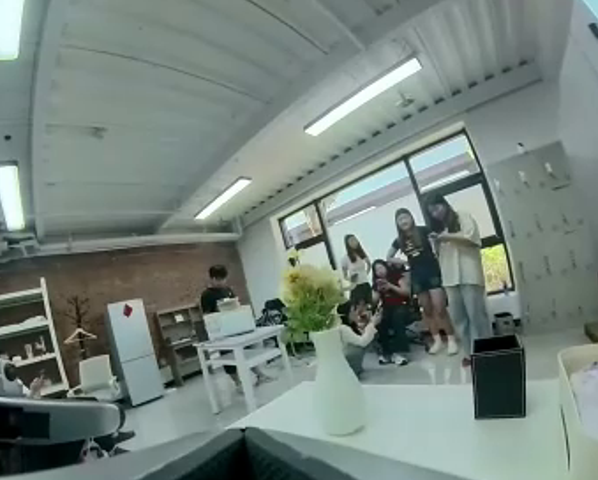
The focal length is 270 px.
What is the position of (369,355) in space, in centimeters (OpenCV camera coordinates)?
(95.5, 144.4, 324.2)

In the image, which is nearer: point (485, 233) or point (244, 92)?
point (244, 92)

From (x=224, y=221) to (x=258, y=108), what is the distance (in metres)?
3.112

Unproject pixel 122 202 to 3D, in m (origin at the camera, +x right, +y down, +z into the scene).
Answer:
(-2.482, -0.650, 3.363)

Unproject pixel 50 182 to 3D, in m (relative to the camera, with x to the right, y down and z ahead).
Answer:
(-2.686, -0.802, 2.233)

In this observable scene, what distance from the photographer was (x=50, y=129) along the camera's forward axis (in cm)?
167.6

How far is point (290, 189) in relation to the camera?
15.796ft

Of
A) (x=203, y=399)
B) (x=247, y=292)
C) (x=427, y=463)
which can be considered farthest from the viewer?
(x=247, y=292)

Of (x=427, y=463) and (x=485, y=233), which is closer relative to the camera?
(x=427, y=463)

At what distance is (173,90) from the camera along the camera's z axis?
2.030m

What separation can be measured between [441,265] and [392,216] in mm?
1811

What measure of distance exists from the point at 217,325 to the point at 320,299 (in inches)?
82.10

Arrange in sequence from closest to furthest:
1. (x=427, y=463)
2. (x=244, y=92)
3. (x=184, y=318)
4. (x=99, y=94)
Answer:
(x=427, y=463) < (x=99, y=94) < (x=244, y=92) < (x=184, y=318)

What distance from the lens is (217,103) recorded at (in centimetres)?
239.0

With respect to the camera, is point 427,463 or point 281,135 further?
point 281,135

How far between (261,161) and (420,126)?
220.6 centimetres

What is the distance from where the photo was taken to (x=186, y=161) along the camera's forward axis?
3098mm

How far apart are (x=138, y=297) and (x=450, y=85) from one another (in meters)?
5.416

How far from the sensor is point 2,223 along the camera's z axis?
2199 millimetres

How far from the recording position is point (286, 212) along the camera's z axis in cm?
515.0

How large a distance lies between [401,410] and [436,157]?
13.396ft

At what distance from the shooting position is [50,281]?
9.472ft

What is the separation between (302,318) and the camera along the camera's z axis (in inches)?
19.58
